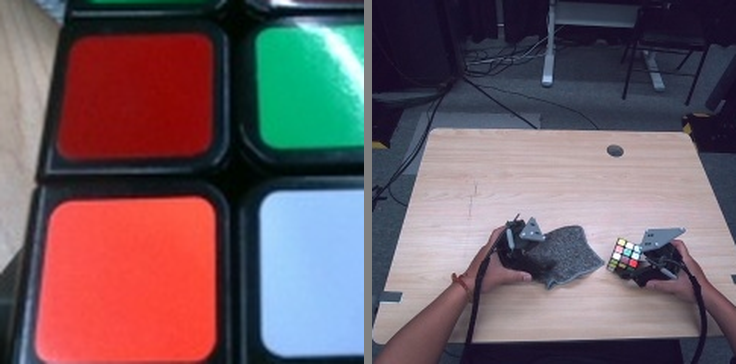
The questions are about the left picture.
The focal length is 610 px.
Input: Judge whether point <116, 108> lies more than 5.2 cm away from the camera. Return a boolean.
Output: True
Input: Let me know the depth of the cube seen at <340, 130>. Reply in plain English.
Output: The distance between the lens and the cube seen at <340, 130> is 6.5 cm.
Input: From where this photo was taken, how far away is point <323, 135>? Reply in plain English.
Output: In camera coordinates, point <323, 135> has a depth of 6.5 cm.
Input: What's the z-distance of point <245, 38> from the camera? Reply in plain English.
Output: Along the camera's viewing axis, point <245, 38> is 7.3 cm out.
